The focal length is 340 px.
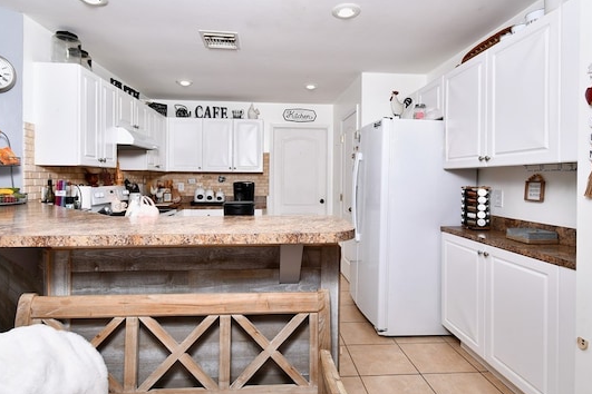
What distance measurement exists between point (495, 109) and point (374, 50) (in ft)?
3.89

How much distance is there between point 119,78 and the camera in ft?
12.0

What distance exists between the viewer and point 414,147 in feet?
8.64

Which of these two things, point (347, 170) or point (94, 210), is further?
point (347, 170)

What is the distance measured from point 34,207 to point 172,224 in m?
1.34

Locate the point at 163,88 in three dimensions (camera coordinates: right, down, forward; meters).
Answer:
(-1.65, -1.35, 4.12)

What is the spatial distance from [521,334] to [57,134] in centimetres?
317

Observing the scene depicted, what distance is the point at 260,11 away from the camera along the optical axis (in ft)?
7.13

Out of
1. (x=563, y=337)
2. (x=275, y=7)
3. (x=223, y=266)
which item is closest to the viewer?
(x=223, y=266)

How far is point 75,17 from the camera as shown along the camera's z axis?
2.23m

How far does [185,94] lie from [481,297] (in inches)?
157

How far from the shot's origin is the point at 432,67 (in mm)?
3260

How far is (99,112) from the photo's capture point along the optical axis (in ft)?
8.91

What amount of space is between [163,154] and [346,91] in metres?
2.48

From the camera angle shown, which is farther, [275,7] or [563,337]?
[275,7]

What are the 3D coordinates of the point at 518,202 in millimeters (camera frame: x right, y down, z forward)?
(1498, 30, 2311)

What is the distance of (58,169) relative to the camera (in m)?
2.64

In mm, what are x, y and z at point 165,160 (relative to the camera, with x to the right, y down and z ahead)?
(-1741, -487, 4471)

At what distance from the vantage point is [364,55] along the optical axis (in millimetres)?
2940

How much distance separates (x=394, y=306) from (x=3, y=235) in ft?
8.07

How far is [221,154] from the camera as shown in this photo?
452 centimetres

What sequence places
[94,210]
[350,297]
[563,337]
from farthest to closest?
[350,297] → [94,210] → [563,337]

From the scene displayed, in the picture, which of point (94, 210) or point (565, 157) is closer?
point (565, 157)
